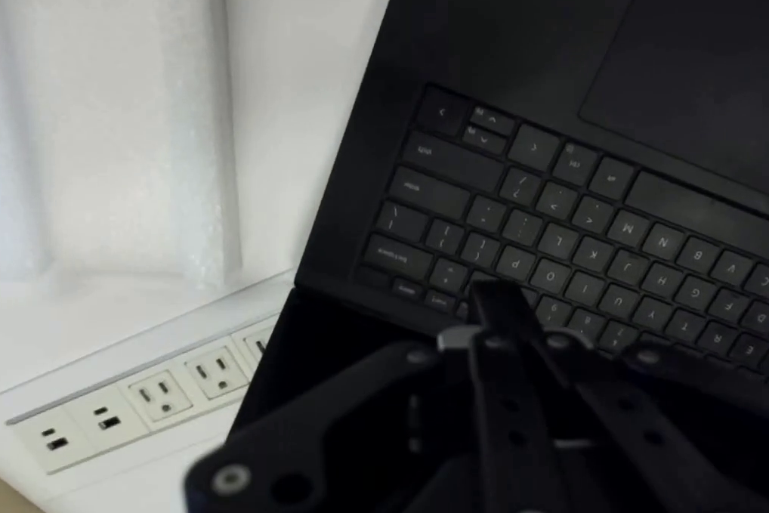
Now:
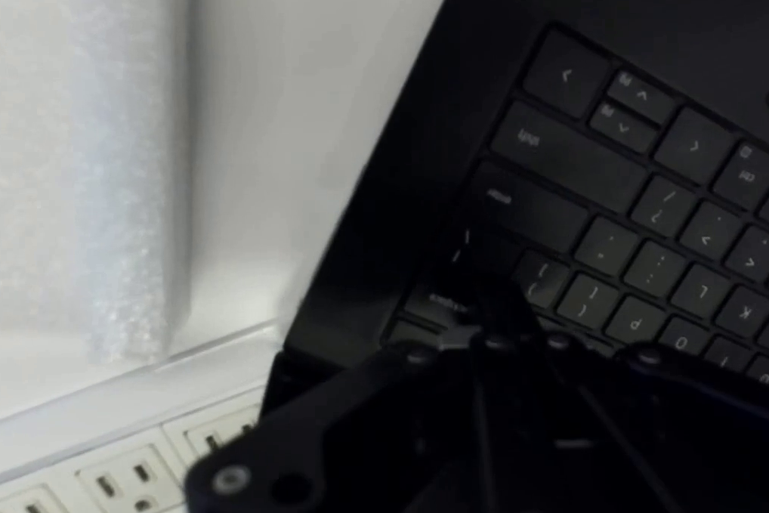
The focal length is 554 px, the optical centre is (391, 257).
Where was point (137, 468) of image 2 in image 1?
[218, 360]
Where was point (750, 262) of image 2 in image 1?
[589, 220]
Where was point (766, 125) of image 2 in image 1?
[581, 130]
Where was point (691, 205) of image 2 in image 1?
[540, 185]
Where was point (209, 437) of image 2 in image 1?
[258, 342]
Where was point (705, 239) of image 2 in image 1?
[553, 206]
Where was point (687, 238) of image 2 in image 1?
[540, 206]
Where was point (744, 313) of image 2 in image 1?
[592, 255]
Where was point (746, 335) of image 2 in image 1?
[598, 270]
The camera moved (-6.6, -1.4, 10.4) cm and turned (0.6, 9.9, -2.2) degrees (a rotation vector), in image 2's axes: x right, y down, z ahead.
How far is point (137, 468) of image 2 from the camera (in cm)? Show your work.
Match in image 1: (218, 360)
Lens distortion: small
Without the rotation = (218, 360) rotated by (-0.6, -9.9, 2.2) degrees = (101, 365)
Shift in y = 365 - 468 = -103 px
Pixels from centre = 365 - 257 = 108 px
Depth = (focal length · move down - pixels from centre · move ahead) / shift = (554 · (-1.4) - 108 · 10.4) / (-103) = (-775.6 - 1123.2) / (-103) = -1898.8 / (-103) = 18.4 cm
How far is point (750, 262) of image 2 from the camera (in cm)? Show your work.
Match in image 1: (589, 220)
Lens distortion: small
Without the rotation = (589, 220) rotated by (-0.6, -9.9, 2.2) degrees = (487, 233)
Shift in x = 487 - 750 = -263 px
Pixels from centre = 487 - 391 = 96 px
Depth = (focal length · move right - pixels from centre · move ahead) / shift = (554 · (-6.6) - 96 · 10.4) / (-263) = (-3656.4 - 998.4) / (-263) = -4654.8 / (-263) = 17.7 cm
